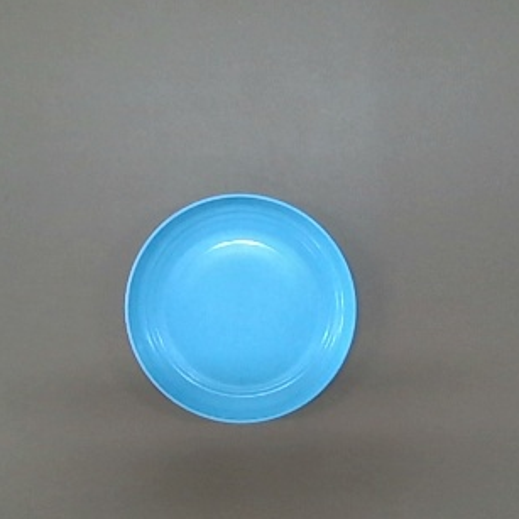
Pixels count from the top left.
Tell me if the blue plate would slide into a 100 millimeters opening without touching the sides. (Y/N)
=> N.
